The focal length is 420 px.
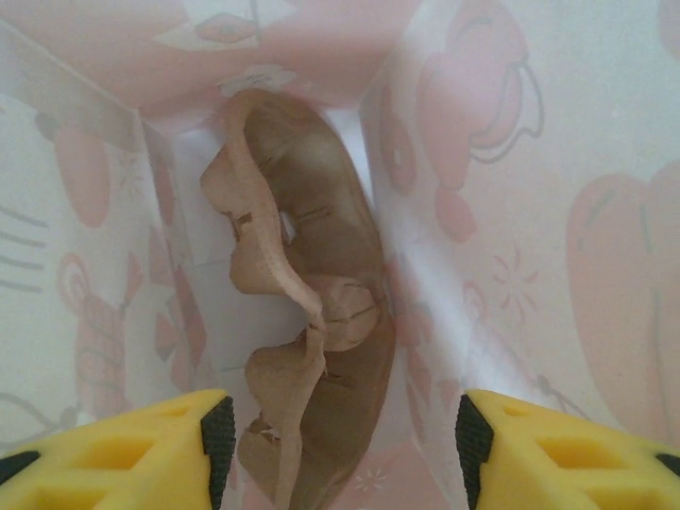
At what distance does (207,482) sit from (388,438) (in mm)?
187

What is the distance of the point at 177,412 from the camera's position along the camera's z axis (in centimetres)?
7.8

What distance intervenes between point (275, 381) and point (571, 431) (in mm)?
146

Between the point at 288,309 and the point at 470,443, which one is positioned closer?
the point at 470,443

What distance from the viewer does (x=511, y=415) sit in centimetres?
7.7

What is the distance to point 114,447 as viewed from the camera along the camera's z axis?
0.070 meters

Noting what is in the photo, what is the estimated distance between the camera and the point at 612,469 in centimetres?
6.0

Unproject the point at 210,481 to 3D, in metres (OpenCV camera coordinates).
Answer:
(-0.026, 0.045, 0.080)

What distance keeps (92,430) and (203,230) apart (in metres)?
0.170

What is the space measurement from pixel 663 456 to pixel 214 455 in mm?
77

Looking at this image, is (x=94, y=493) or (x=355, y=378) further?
(x=355, y=378)

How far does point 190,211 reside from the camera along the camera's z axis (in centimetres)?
22.8

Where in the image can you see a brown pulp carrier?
(319, 319)

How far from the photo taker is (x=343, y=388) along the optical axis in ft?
0.746

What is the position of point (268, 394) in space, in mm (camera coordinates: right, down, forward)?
(-36, 68, 197)

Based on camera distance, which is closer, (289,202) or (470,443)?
(470,443)

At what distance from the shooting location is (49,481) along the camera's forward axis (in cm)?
5.7

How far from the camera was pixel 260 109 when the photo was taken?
0.191 meters
